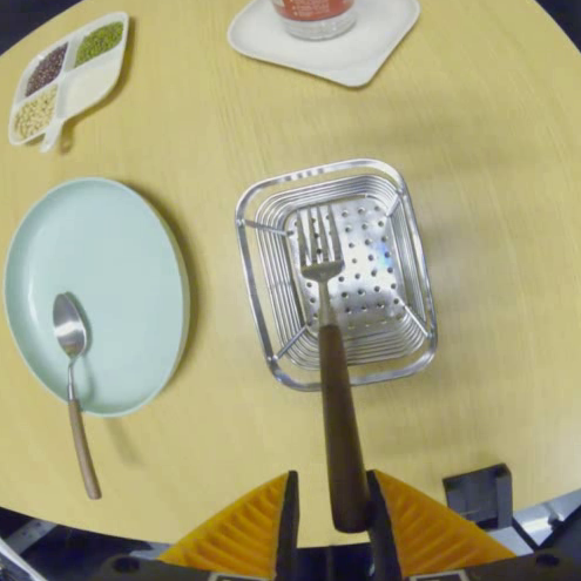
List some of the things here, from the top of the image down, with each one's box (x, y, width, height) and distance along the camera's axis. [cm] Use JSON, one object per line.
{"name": "white divided tray", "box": [8, 12, 122, 139], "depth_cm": 22.5}
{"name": "silver metal basket", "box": [235, 158, 202, 233], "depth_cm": 24.4}
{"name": "light green plate", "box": [4, 178, 185, 239], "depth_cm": 25.2}
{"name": "spoon with brown handle", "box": [53, 292, 48, 208], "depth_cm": 25.8}

